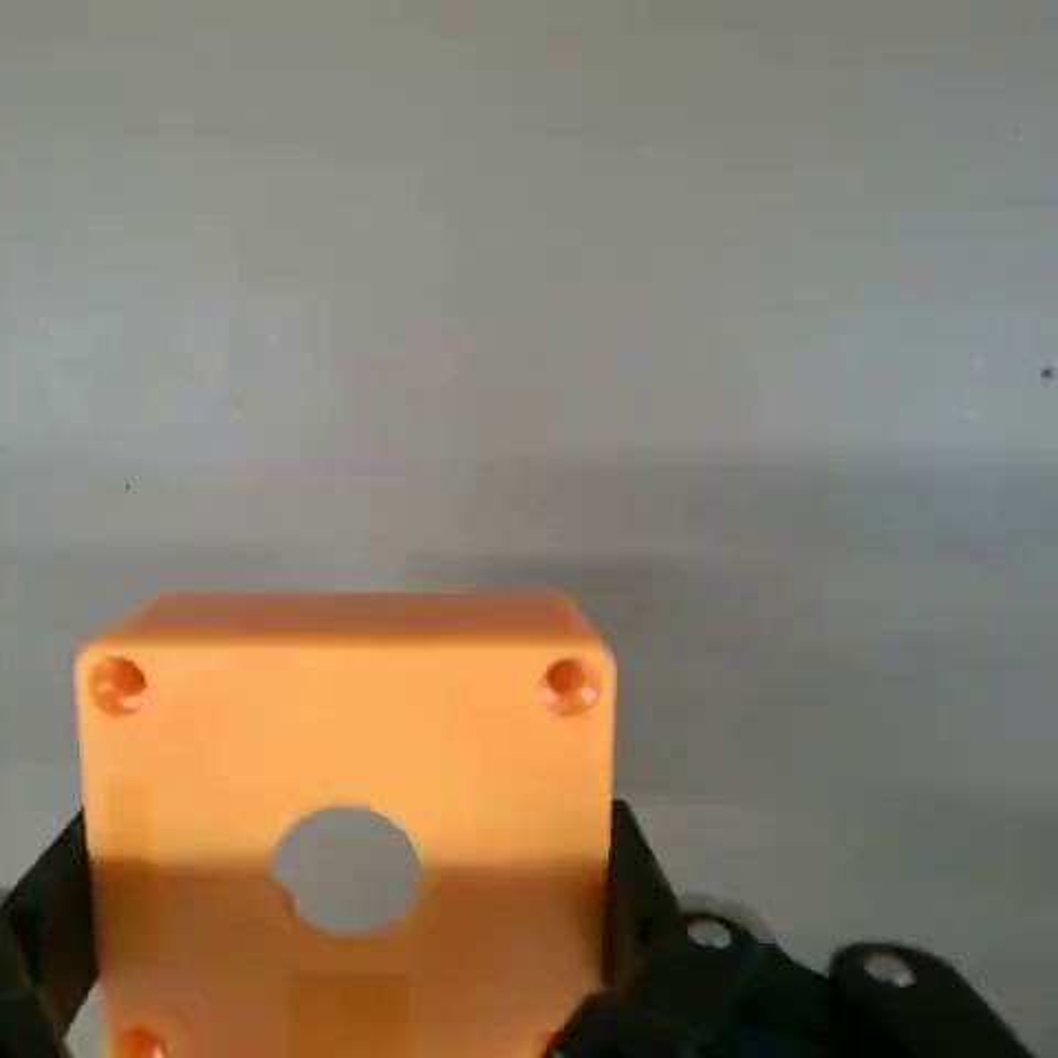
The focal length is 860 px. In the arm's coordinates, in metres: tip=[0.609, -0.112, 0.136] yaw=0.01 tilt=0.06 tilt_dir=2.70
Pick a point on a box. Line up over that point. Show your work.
Box: pixel (349, 759)
Where the gripper would land: (364, 818)
Error right in the image ~ 0.002 m
Error up in the image ~ 0.024 m
Image right, in the arm's axes = (cos(yaw), sin(yaw)) = (cos(0.01), sin(0.01)) = (1.000, 0.010)
Image up, in the arm's axes = (-sin(yaw), cos(yaw)) = (-0.010, 1.000)
Move = error right * image right + error up * image up = 0.002 * (1.000, 0.010) + 0.024 * (-0.010, 1.000) = (0.002, 0.024) m
Goal = tip + move = (0.609, -0.112) + (0.002, 0.024) = (0.611, -0.088) m
Distance to move = sqrt(0.002**2 + 0.024**2) = 0.024 m
Lined up before the move (within 0.02 m)? 0.024 >= 0.02, so no
